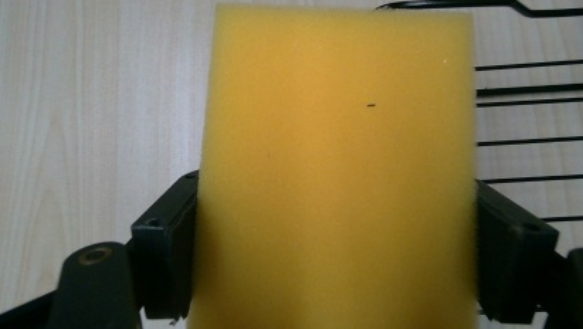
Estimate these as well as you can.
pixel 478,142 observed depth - 17 cm
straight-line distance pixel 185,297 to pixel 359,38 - 7 cm
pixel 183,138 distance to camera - 18 cm
